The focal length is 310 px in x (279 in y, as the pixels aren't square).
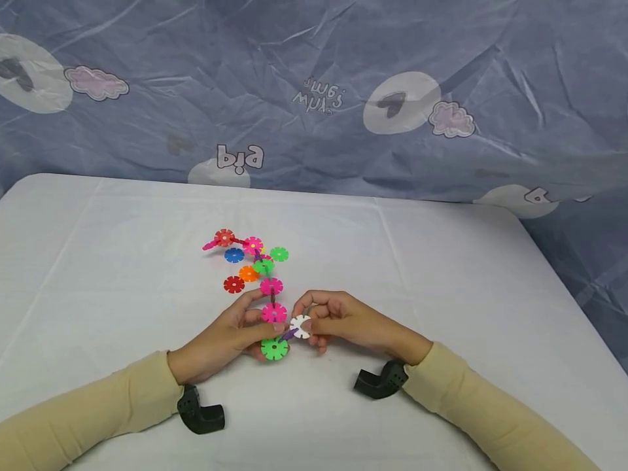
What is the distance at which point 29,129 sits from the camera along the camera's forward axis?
498mm

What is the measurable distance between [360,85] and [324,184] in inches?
9.71

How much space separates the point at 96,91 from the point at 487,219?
76.1 centimetres

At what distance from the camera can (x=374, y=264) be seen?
0.545m

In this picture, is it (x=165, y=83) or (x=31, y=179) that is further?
(x=31, y=179)

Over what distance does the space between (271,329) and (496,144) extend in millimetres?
448

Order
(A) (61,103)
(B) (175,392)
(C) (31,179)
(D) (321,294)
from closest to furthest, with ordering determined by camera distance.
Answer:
(B) (175,392)
(D) (321,294)
(A) (61,103)
(C) (31,179)

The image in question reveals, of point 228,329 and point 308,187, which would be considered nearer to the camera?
point 228,329

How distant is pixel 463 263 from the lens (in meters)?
0.569

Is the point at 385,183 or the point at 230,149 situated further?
the point at 385,183

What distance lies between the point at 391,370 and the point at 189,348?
23.4 cm

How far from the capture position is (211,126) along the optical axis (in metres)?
0.554

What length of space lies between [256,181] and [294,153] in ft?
0.365

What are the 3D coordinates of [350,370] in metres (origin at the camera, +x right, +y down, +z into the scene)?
(0.046, 0.195, 0.414)

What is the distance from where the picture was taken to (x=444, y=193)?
2.269 feet

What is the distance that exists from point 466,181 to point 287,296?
1.409ft

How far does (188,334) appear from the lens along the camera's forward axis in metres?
0.399

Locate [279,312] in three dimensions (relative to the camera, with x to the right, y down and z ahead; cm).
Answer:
(-4.6, 11.1, 39.9)

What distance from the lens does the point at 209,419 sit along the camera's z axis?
0.316 meters

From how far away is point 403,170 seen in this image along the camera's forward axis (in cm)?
64.9

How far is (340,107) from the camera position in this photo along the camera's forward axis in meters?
0.556

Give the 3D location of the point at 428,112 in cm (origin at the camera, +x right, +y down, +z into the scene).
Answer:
(19.9, -24.4, 58.8)

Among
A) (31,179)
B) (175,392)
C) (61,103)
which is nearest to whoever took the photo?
(175,392)
